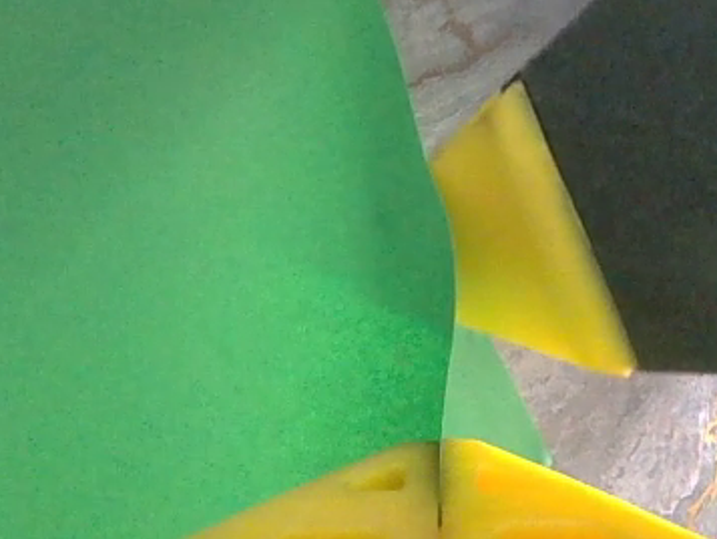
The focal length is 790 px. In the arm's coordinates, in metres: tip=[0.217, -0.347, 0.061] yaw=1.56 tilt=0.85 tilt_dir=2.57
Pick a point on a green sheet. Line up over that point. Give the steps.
Green sheet: pixel (113, 280)
Going straight down, the gripper lands at: (297, 458)
Offset right in the image ≈ -0.031 m
Offset up in the image ≈ 0.028 m
Image right, in the arm's axes = (cos(yaw), sin(yaw)) = (cos(1.56), sin(1.56)) = (0.011, 1.000)
Image up, in the arm's axes = (-sin(yaw), cos(yaw)) = (-1.000, 0.011)
Move = offset right × image right + offset up × image up = -0.031 × (0.011, 1.000) + 0.028 × (-1.000, 0.011) = (-0.028, -0.031) m
Goal = tip + move = (0.217, -0.347) + (-0.028, -0.031) = (0.189, -0.378) m
Distance to move = √((-0.028)² + (-0.031)²) = 0.042 m
Lined up already (within 0.02 m)? 0.042 ≥ 0.02, so no
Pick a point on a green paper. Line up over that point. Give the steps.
Green paper: pixel (487, 411)
Going straight down, the gripper lands at: (297, 458)
Offset right in the image ≈ 0.040 m
Offset up in the image ≈ 0.006 m
Image right, in the arm's axes = (cos(yaw), sin(yaw)) = (cos(1.56), sin(1.56)) = (0.011, 1.000)
Image up, in the arm's axes = (-sin(yaw), cos(yaw)) = (-1.000, 0.011)
Move = offset right × image right + offset up × image up = 0.040 × (0.011, 1.000) + 0.006 × (-1.000, 0.011) = (-0.006, 0.040) m
Goal = tip + move = (0.217, -0.347) + (-0.006, 0.040) = (0.211, -0.307) m
Distance to move = √((-0.006)² + 0.040²) = 0.040 m
Lined up already (within 0.02 m)? 0.040 ≥ 0.02, so no
